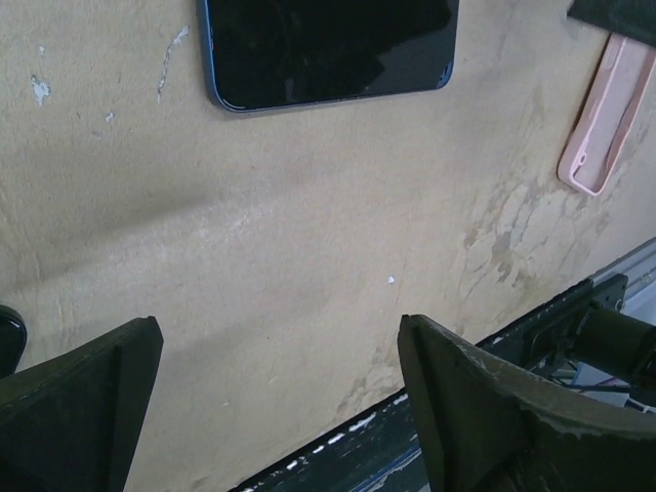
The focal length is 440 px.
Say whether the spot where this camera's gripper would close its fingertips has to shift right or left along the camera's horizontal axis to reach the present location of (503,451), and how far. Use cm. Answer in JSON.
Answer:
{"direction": "right", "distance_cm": 4.7}

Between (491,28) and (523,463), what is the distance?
267 mm

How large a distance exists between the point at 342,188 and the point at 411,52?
76mm

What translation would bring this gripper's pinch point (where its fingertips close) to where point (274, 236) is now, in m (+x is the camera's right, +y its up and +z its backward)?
(-0.011, 0.031, -0.071)

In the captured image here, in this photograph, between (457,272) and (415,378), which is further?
(457,272)

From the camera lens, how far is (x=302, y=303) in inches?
9.58

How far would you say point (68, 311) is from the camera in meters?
0.167

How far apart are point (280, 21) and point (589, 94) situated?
0.292m

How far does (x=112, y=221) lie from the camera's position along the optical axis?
0.551 ft

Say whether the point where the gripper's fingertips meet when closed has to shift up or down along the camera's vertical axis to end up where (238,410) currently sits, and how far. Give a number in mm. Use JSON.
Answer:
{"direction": "down", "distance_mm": 64}

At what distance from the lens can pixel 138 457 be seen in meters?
0.208

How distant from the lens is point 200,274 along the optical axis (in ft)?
0.651

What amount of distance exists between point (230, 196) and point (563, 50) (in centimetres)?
27.4

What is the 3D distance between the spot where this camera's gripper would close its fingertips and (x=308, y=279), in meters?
0.093

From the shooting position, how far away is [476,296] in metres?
0.356

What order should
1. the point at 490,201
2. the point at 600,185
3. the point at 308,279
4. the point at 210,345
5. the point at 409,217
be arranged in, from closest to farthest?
the point at 210,345 → the point at 308,279 → the point at 409,217 → the point at 490,201 → the point at 600,185

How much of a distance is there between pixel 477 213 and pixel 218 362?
20.7 cm

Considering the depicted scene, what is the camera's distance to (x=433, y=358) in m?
0.117

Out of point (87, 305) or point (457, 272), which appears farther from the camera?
point (457, 272)

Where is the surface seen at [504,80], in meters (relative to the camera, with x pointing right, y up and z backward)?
(0.115, 0.108, -0.293)

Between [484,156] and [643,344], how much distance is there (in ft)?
0.895

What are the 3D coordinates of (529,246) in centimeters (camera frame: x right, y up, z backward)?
(17.1, 0.0, -38.4)

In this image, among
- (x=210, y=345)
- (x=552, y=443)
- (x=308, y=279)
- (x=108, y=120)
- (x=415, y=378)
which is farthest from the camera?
(x=308, y=279)

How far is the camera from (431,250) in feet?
0.984

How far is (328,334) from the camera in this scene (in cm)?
26.4

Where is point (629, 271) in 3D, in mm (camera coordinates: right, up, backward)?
(369, -31, -556)
